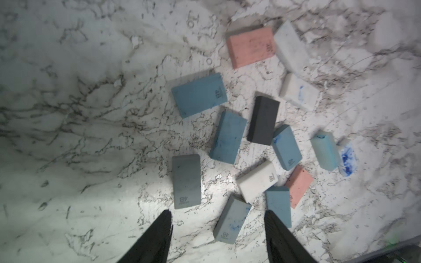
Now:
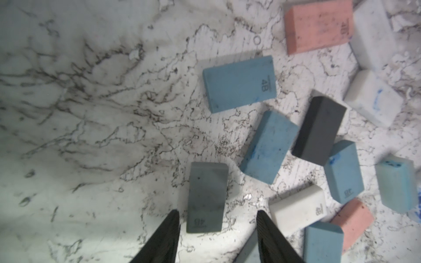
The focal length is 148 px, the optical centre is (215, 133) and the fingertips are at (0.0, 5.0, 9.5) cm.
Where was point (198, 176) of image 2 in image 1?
[177, 165]
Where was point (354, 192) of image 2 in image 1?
[295, 160]
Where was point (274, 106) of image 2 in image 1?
[229, 106]
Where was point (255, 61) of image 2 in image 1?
[208, 78]
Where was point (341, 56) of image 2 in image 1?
[272, 65]
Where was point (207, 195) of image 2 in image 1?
[186, 178]
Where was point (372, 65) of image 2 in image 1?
[293, 69]
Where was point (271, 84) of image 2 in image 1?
[222, 92]
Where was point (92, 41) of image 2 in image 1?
[83, 77]
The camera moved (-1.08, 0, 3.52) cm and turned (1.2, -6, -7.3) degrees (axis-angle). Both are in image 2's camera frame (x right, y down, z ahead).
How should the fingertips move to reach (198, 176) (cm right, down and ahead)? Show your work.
Same point in image 1: (177, 165)
Lens distortion: small, but non-square pixels can throw off triangulation
Depth ≈ 9.1 cm
Right of the camera ≈ -1.0 cm
Down from the camera ≈ 2.4 cm
Offset = (right, down, depth) - fingertips = (-1.0, 2.4, 9.1) - (0.0, 5.0, 9.5) = (-1.0, -2.6, -0.4) cm
Is that point where the fingertips would close? no
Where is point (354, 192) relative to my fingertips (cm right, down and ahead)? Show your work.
Same point in image 1: (295, 160)
Lens distortion: small
With the camera's turn undone = (295, 160) rotated by (-1.2, 6, 7.3) degrees = (312, 177)
Parallax in x = 312 - 354 = -42 px
Pixels from centre = 312 - 215 = 97 px
Depth = (focal length × move right - pixels from centre × move ahead) / parallax = (148 × (-1.08) - 97 × 3.52) / (-42) = (-159.84 - 341.44) / (-42) = -501.28 / (-42) = 11.9 cm
Right of the camera ≈ 11.3 cm
Down from the camera ≈ 4.4 cm
Offset = (right, down, depth) - fingertips = (11.3, 4.4, 11.9) - (0.0, 5.0, 9.5) = (11.3, -0.6, 2.4) cm
Is that point where the fingertips would close? no
